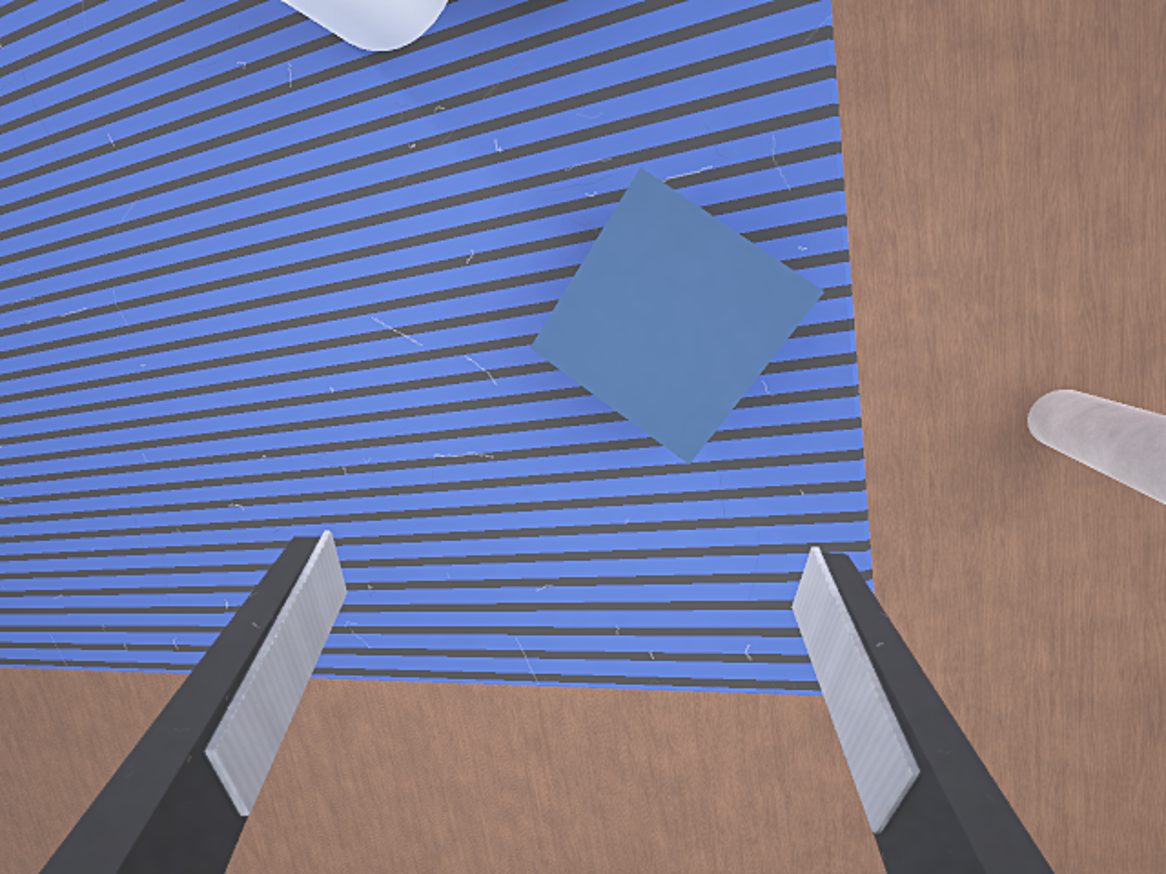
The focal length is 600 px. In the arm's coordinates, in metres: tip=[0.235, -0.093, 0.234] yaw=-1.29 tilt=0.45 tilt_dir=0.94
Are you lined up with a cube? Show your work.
Cube: pixel (673, 315)
Spot straight below the gripper: (672, 427)
Offset right in the picture ≈ 0.005 m
Offset up in the picture ≈ 0.046 m
Picture right, in the arm's axes = (cos(yaw), sin(yaw)) = (cos(-1.29), sin(-1.29)) = (0.277, -0.961)
Picture up, in the arm's axes = (-sin(yaw), cos(yaw)) = (0.961, 0.277)
Move = offset right × picture right + offset up × picture up = 0.005 × (0.277, -0.961) + 0.046 × (0.961, 0.277) = (0.046, 0.008) m
Goal = tip + move = (0.235, -0.093) + (0.046, 0.008) = (0.281, -0.085) m
Length of the move = √(0.046² + 0.008²) = 0.047 m
Lined up (within 0.02 m)? 0.047 ≥ 0.02, so no
